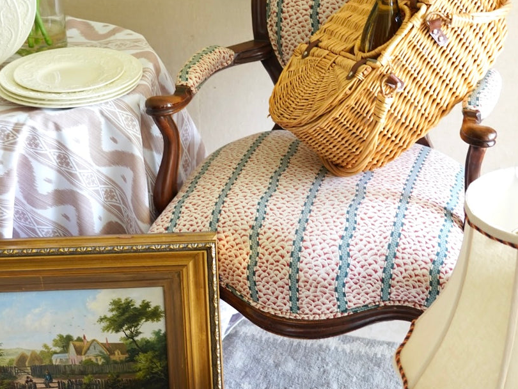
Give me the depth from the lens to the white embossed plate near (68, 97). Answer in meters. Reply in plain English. The white embossed plate near (68, 97) appears at a camera distance of 2.444 meters.
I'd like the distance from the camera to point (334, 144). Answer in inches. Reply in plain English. In camera coordinates, point (334, 144) has a depth of 92.0 inches.
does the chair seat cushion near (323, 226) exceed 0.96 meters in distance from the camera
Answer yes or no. Yes.
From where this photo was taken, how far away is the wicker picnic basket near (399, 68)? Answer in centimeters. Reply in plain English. The distance between the lens and the wicker picnic basket near (399, 68) is 226.7 centimeters.
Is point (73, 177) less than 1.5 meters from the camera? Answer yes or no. No.
